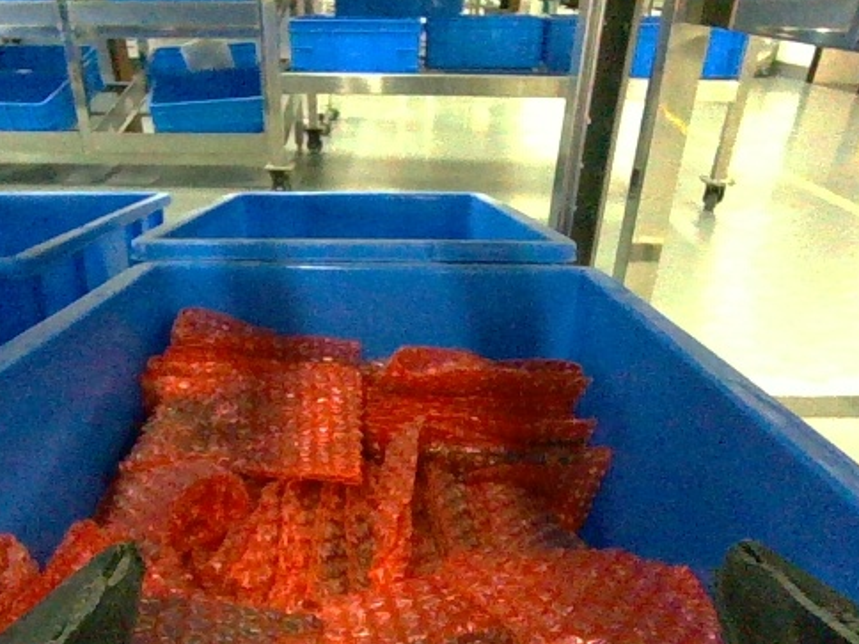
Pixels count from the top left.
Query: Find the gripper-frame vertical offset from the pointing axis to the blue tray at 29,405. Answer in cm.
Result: The gripper should go 10.8 cm down.
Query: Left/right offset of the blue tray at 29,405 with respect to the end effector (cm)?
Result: It's 17.7 cm left.
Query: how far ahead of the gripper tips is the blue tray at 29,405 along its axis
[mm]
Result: I'd say 225 mm.
